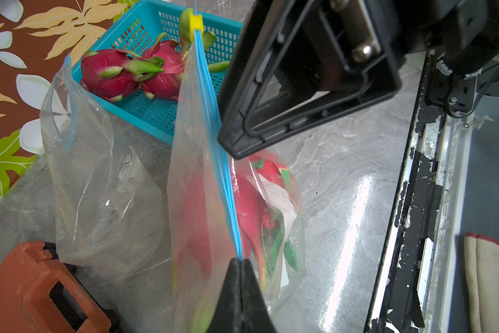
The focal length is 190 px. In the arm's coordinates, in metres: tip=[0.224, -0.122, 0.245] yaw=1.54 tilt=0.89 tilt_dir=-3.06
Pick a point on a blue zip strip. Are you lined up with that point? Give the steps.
Blue zip strip: pixel (211, 114)
Where the gripper would land, going straight down: (258, 258)
Offset right in the image ≈ -0.014 m
Offset up in the image ≈ 0.079 m
Image right, in the arm's axes = (cos(yaw), sin(yaw)) = (cos(1.54), sin(1.54)) = (0.031, 1.000)
Image up, in the arm's axes = (-sin(yaw), cos(yaw)) = (-1.000, 0.031)
Move = offset right × image right + offset up × image up = -0.014 × (0.031, 1.000) + 0.079 × (-1.000, 0.031) = (-0.079, -0.012) m
Goal = tip + move = (0.224, -0.122) + (-0.079, -0.012) = (0.145, -0.134) m
Distance to move = √((-0.079)² + (-0.012)²) = 0.080 m
Lined up (within 0.02 m)? 0.080 ≥ 0.02, so no
